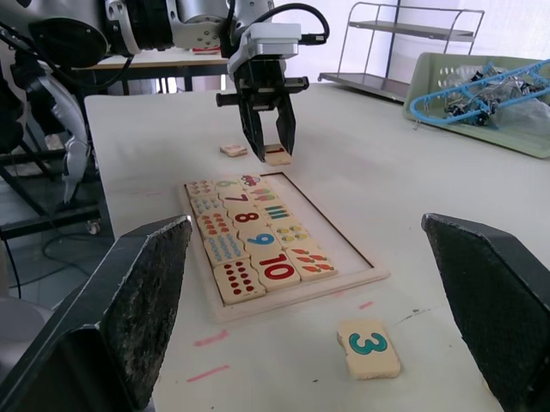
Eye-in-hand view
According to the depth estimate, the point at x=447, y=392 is 16.6 centimeters from the camera.
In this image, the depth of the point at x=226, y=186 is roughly 35.4 centimeters.
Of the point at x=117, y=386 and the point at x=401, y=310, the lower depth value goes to the point at x=117, y=386.
